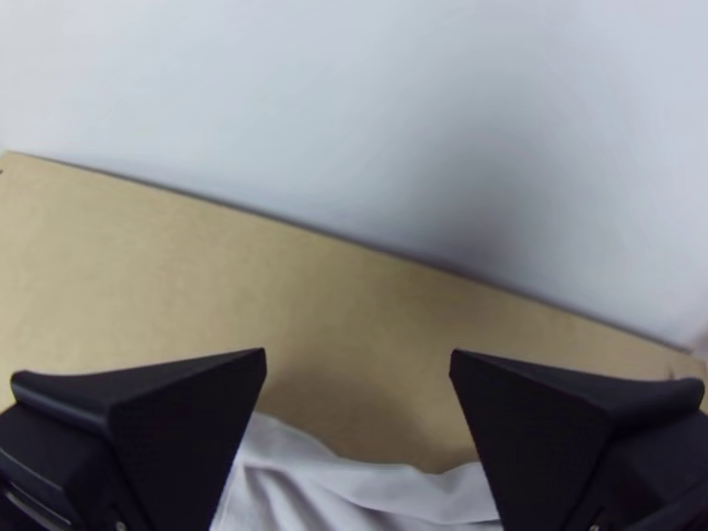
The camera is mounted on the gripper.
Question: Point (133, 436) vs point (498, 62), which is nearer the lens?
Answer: Point (133, 436)

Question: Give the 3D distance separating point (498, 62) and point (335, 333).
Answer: Approx. 19.0 cm

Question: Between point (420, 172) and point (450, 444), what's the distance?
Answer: Approx. 18.4 cm

